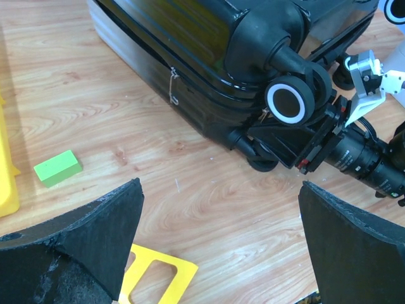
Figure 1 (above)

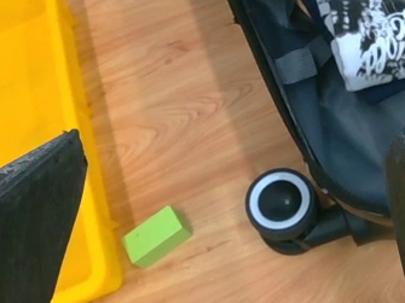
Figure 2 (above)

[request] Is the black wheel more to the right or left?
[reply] right
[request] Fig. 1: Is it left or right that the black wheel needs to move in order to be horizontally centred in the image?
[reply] left
